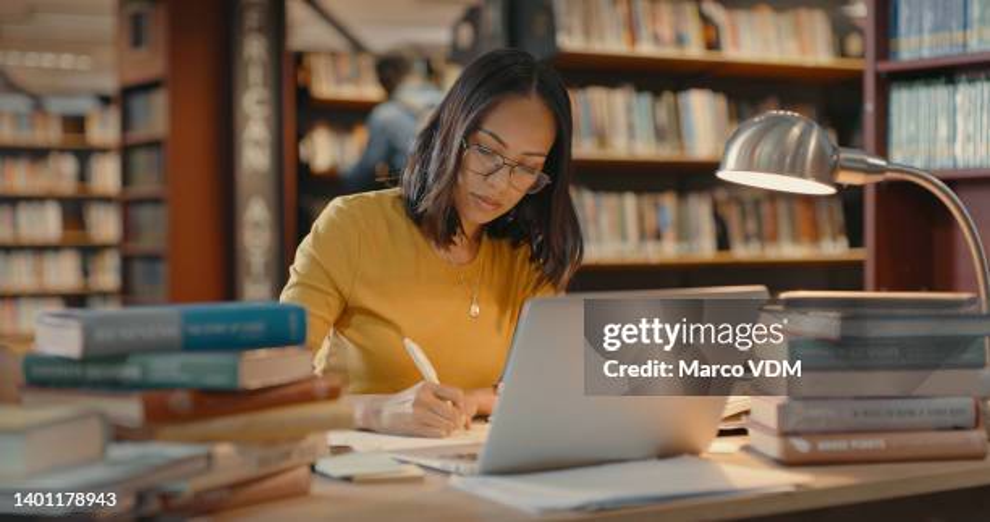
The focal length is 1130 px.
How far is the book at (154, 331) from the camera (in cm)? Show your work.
Edge pixels: (35, 336), (307, 322)
Real size ≈ 26.6 cm
Apparent size = √((307 − 35)² + (336 − 322)²) = 272 px
Distance from the camera = focal length × real size / apparent size = 1130 × 26.6 / 272 = 110.5 cm
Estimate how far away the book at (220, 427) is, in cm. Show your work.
Edge pixels: (126, 438), (352, 408)
Real size ≈ 23.0 cm
Apparent size = √((352 − 126)² + (438 − 408)²) = 228 px
Distance from the camera = focal length × real size / apparent size = 1130 × 23.0 / 228 = 114.0 cm
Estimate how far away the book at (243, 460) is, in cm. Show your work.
Edge pixels: (160, 488), (327, 448)
Real size ≈ 16.8 cm
Apparent size = √((327 − 160)² + (488 − 448)²) = 172 px
Distance from the camera = focal length × real size / apparent size = 1130 × 16.8 / 172 = 110.4 cm
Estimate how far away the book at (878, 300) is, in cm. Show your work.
Edge pixels: (777, 300), (979, 303)
Real size ≈ 25.5 cm
Apparent size = √((979 − 777)² + (303 − 300)²) = 202 px
Distance from the camera = focal length × real size / apparent size = 1130 × 25.5 / 202 = 142.6 cm
